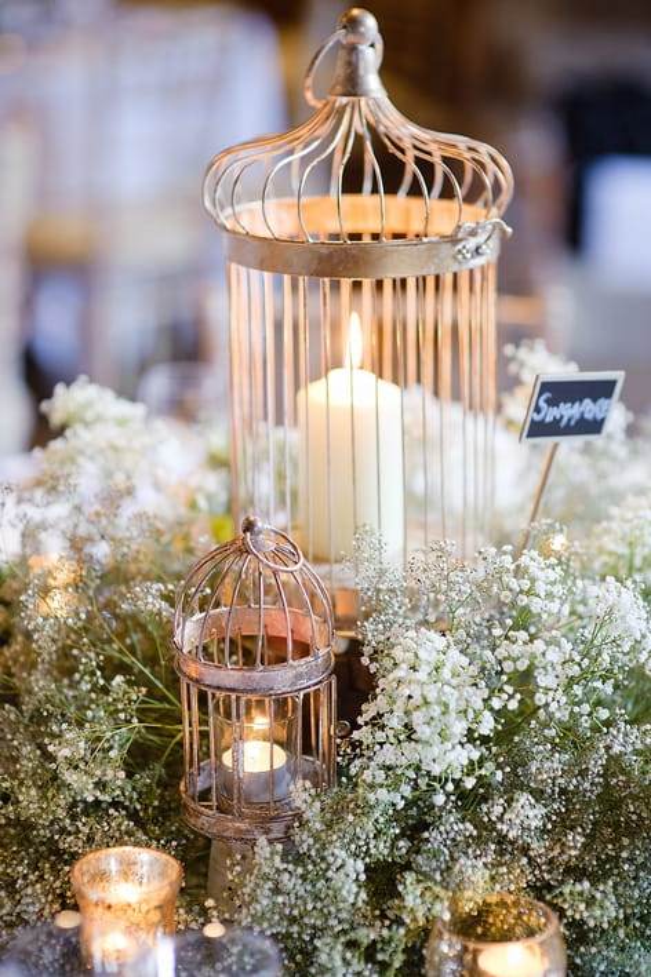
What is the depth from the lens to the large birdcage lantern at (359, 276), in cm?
152.7
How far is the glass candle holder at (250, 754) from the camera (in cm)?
139.7
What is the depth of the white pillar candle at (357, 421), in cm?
152.9
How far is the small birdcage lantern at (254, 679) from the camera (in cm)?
139.2
